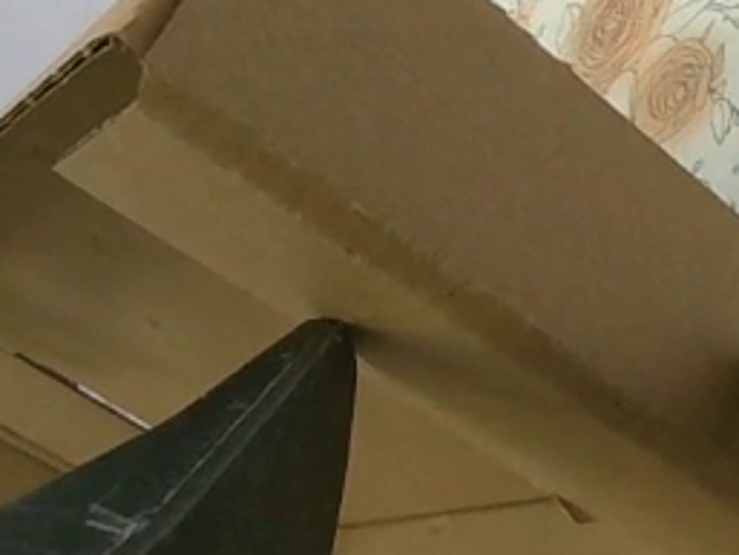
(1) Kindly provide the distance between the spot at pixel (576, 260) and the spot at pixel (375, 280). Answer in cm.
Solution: about 2.3 cm
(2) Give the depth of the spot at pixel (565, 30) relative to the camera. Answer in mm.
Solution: about 334 mm
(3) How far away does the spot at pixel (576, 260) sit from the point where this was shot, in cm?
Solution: about 13.5 cm
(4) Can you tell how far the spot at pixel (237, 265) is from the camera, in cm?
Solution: about 14.2 cm
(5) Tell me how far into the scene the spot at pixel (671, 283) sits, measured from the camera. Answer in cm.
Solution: about 14.1 cm
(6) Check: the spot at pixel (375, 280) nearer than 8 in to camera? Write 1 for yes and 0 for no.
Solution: 1
